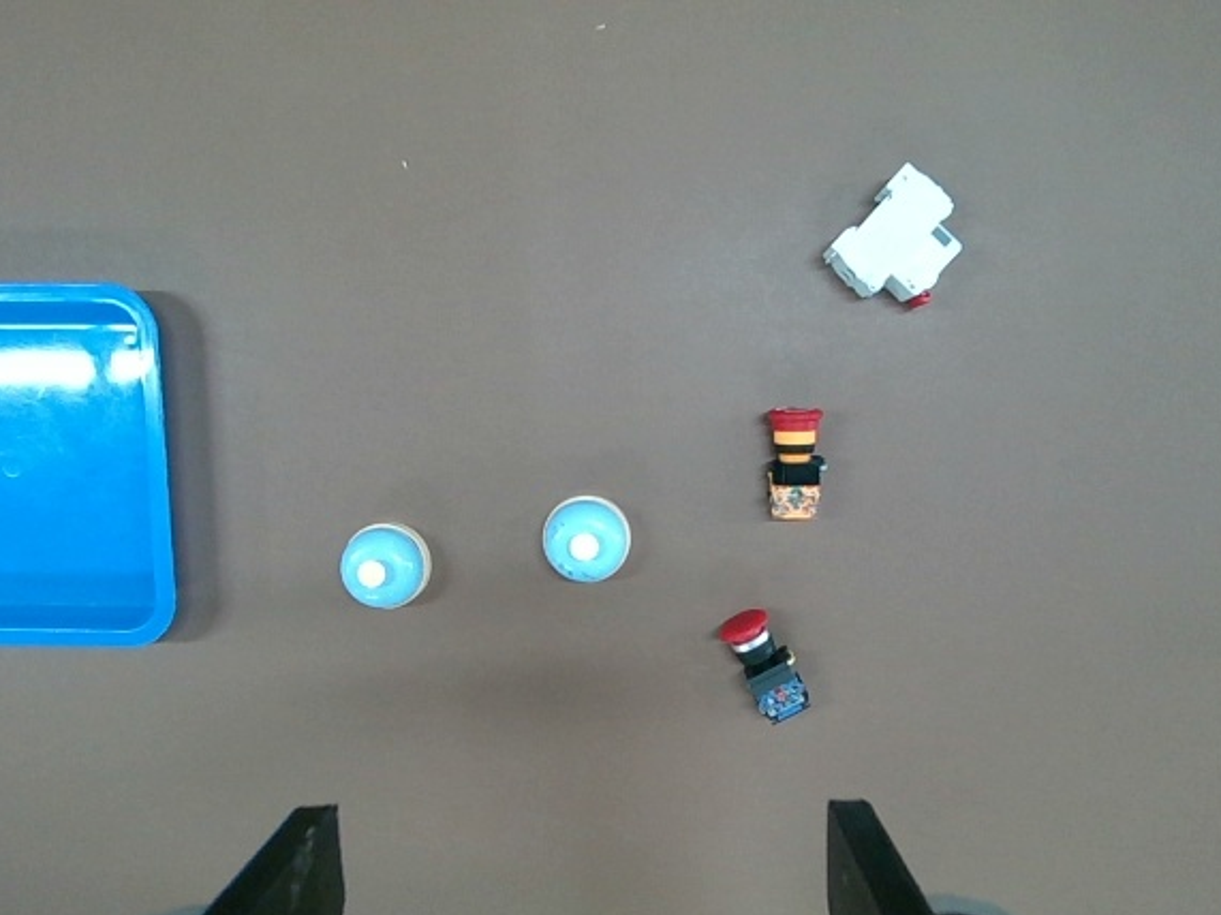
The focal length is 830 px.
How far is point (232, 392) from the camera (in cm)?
61.5
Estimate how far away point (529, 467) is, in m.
0.614
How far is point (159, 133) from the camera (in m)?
0.593
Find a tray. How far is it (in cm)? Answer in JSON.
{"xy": [60, 507], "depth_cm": 62.8}
